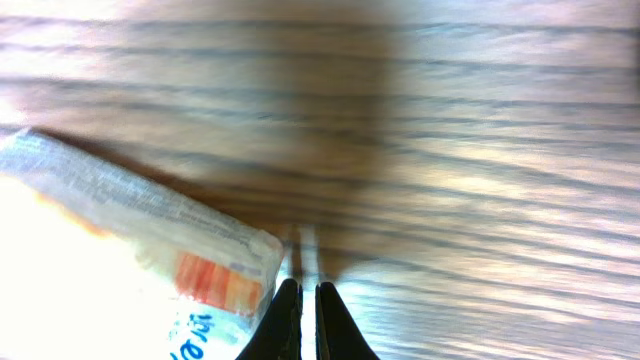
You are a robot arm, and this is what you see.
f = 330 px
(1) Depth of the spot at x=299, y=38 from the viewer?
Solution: 7.6cm
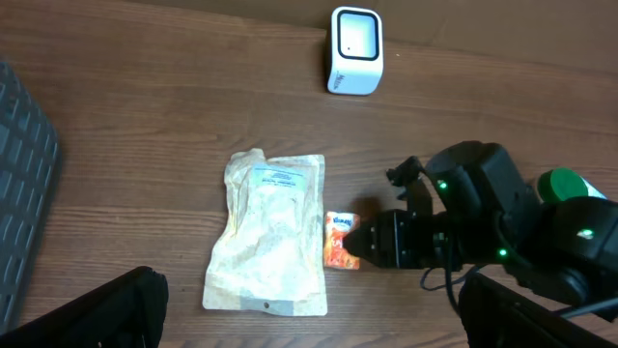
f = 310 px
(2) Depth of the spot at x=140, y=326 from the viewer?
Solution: 8.7cm
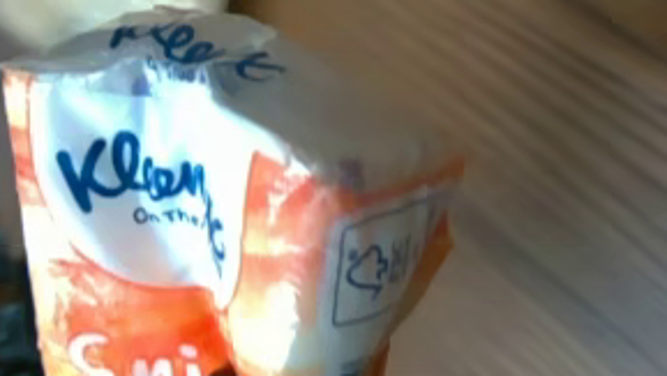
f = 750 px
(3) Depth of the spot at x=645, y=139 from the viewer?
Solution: 15.0cm
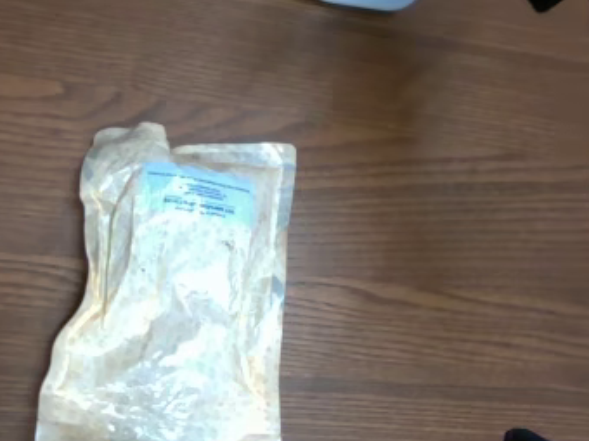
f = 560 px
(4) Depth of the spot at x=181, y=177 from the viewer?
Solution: 34.9cm
